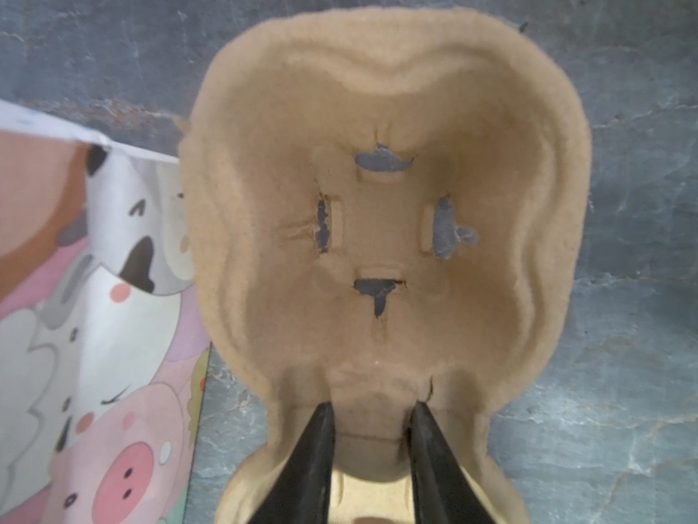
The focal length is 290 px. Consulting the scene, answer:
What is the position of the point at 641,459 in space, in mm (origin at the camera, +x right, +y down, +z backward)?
(129, 82, -123)

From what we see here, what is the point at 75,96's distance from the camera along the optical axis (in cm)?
13.5

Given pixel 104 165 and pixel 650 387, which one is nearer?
pixel 104 165

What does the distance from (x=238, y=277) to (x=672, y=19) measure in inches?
6.78

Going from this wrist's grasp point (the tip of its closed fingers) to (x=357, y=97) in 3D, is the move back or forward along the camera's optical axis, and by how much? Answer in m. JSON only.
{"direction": "back", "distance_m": 0.019}

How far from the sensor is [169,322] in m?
0.115

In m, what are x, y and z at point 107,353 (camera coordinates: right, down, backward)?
(-0.071, 0.025, -0.094)

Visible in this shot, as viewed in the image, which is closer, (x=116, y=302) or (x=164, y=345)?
(x=116, y=302)

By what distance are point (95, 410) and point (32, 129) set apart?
0.244 ft

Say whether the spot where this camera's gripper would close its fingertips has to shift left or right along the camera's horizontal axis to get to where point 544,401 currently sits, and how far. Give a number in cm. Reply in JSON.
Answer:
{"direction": "right", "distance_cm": 8.0}

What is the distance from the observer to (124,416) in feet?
0.351

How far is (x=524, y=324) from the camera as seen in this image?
0.074 meters

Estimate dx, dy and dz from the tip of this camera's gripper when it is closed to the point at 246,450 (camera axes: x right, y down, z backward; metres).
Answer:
(-0.055, 0.039, -0.055)

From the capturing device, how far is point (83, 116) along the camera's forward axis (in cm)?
13.6

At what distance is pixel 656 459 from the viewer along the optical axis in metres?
0.122

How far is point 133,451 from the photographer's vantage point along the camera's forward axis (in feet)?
0.377

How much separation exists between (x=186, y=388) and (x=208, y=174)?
98mm

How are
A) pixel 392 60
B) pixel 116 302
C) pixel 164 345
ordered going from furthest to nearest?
pixel 164 345, pixel 116 302, pixel 392 60

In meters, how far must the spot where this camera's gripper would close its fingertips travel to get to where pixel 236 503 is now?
0.051

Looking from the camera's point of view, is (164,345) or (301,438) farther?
(164,345)

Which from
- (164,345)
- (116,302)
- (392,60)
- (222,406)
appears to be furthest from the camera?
(222,406)

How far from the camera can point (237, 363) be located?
0.293 ft

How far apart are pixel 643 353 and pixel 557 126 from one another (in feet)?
0.376

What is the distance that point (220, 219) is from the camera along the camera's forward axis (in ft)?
0.267

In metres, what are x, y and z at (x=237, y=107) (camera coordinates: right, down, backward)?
(-0.028, -0.037, -0.076)

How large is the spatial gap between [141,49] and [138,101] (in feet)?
0.064
